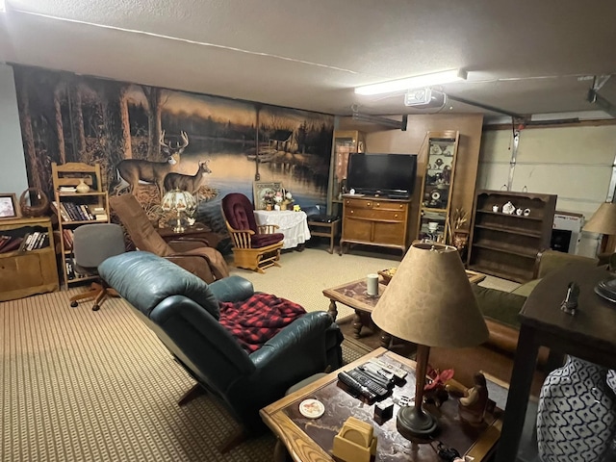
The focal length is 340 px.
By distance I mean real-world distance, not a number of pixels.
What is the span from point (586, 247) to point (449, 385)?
15.2ft

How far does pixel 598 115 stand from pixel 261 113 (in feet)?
15.2

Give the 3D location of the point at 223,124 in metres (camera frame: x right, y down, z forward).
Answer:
(-1.22, -1.54, 4.90)

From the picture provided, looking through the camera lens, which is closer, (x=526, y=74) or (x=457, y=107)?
(x=526, y=74)

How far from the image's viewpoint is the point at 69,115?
12.2 ft

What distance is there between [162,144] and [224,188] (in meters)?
1.06

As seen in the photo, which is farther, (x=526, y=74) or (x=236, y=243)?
(x=236, y=243)

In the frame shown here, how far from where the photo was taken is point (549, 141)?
192 inches

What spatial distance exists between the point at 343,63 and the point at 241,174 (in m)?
2.81

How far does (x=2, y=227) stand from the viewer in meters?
3.31

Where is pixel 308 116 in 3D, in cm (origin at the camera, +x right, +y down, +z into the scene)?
(1, -197, 582)

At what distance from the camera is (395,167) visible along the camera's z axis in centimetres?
539

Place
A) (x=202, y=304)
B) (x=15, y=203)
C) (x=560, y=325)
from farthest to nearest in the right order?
(x=15, y=203) → (x=202, y=304) → (x=560, y=325)

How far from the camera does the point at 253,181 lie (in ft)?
17.7

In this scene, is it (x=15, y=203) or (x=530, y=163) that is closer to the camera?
(x=15, y=203)

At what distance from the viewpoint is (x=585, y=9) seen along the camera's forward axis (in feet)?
5.74

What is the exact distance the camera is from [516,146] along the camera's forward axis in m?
5.16

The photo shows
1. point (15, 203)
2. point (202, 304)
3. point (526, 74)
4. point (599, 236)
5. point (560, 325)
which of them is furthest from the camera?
point (599, 236)

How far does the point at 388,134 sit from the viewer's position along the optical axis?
5828 mm

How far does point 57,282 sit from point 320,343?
3.26 metres

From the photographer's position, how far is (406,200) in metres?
5.17

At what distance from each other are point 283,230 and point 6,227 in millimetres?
3199

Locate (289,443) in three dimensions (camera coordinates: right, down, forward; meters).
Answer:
(-0.07, 0.75, 1.19)
